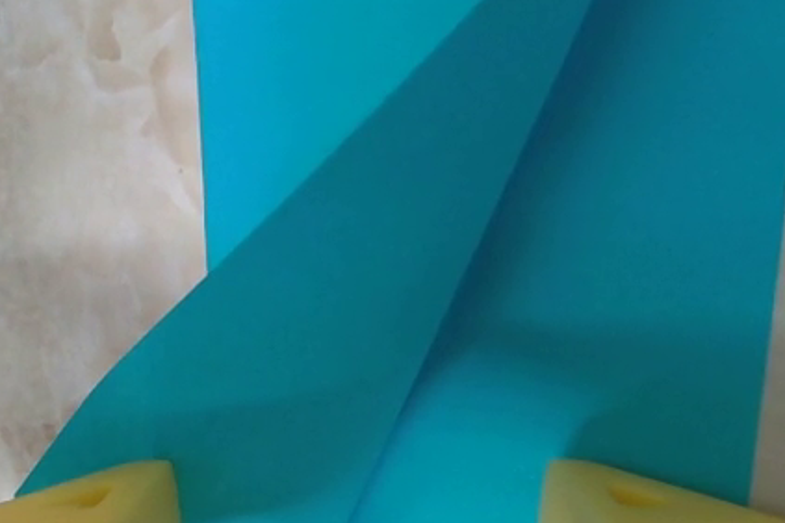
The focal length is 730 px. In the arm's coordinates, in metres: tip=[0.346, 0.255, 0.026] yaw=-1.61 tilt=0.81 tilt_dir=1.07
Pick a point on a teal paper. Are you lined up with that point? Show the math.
Teal paper: at (271, 382)
Going straight down, the gripper lands at: (427, 459)
Gap right in the picture ≈ -0.006 m
Gap up in the picture ≈ 0.016 m
Picture right, in the arm's axes = (cos(yaw), sin(yaw)) = (cos(-1.61), sin(-1.61)) = (-0.039, -0.999)
Picture up, in the arm's axes = (-sin(yaw), cos(yaw)) = (0.999, -0.039)
Move = gap right × picture right + gap up × picture up = -0.006 × (-0.039, -0.999) + 0.016 × (0.999, -0.039) = (0.016, 0.005) m
Goal = tip + move = (0.346, 0.255) + (0.016, 0.005) = (0.362, 0.260) m
Length of the move = √(0.016² + 0.005²) = 0.017 m
Lined up (within 0.02 m)? 0.017 < 0.02, so yes
